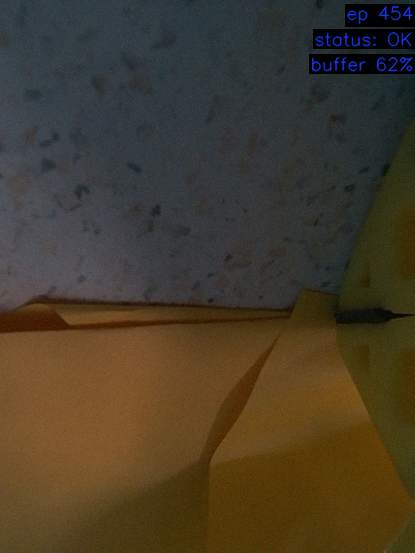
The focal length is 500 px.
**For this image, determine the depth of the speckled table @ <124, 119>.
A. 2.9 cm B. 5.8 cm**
B.

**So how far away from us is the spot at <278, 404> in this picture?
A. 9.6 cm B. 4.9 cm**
A.

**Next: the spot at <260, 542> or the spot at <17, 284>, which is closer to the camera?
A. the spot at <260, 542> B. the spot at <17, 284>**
B.

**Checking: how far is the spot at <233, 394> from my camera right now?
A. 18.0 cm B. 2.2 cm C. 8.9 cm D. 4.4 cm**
C.

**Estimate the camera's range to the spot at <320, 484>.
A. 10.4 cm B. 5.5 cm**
A.

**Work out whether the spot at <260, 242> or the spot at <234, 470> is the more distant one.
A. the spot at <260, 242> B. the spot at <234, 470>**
B.

